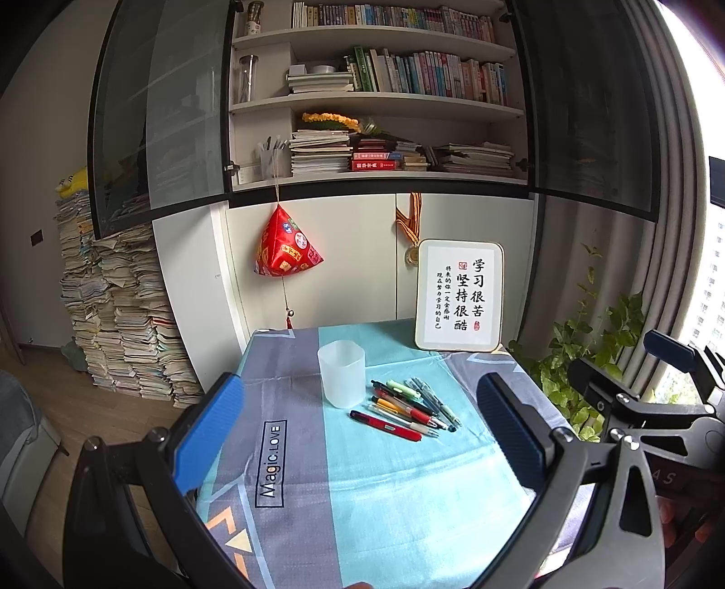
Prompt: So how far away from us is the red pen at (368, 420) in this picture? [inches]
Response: about 16.2 in

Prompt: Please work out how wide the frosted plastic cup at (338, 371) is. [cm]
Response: about 7.1 cm

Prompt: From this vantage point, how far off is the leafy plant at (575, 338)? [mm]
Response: about 589 mm

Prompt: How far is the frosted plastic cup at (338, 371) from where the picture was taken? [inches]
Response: about 16.2 in

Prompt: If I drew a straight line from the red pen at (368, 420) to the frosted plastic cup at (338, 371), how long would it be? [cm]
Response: about 9.5 cm

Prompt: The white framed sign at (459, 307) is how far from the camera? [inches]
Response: about 22.8 in

